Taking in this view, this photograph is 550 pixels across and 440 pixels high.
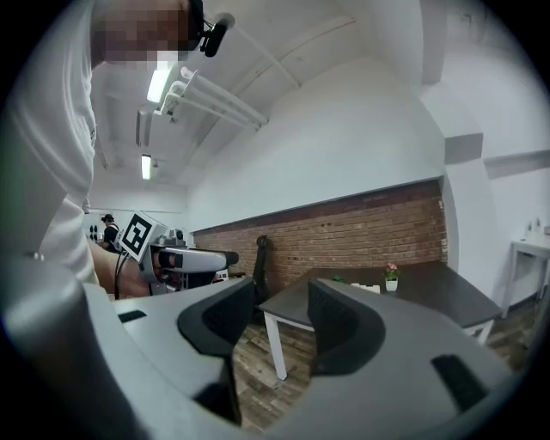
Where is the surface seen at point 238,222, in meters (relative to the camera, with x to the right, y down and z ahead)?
(-0.703, 0.099, 2.248)

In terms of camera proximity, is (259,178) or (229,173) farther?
(229,173)

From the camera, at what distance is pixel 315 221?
135.4 cm

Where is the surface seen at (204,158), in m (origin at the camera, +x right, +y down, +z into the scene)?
(-1.898, -1.493, 2.908)

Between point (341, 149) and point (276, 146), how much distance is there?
847 millimetres

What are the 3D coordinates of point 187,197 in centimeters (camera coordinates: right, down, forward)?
(-331.8, -71.3, 418.4)

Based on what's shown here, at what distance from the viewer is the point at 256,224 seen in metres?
1.949

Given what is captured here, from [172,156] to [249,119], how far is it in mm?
2403

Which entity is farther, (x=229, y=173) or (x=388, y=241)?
(x=229, y=173)

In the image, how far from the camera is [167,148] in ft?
7.274

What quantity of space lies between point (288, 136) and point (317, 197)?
0.879m

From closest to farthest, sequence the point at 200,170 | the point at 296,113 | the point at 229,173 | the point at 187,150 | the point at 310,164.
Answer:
1. the point at 310,164
2. the point at 296,113
3. the point at 229,173
4. the point at 187,150
5. the point at 200,170

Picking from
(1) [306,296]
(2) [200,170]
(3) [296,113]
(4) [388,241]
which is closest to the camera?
(1) [306,296]

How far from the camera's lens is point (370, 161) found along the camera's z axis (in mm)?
900

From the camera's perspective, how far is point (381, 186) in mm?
853

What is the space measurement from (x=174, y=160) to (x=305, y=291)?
4005mm

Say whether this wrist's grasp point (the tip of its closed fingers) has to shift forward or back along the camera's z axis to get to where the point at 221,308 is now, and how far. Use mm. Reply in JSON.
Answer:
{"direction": "back", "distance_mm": 46}

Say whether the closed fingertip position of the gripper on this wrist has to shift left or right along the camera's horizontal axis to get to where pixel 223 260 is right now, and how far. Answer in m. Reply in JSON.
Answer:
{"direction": "left", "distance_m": 0.064}

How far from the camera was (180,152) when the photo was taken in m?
2.487

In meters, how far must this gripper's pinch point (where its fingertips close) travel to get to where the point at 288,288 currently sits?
0.944

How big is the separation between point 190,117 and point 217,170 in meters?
1.203

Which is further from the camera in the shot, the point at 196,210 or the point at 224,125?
the point at 196,210

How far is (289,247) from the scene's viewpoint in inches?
61.29

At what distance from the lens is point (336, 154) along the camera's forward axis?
42.83 inches

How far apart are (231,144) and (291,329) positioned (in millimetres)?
3156

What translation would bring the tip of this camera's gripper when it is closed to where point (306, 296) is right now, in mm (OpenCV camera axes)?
(187, 459, 632)

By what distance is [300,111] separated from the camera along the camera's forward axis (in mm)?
1344
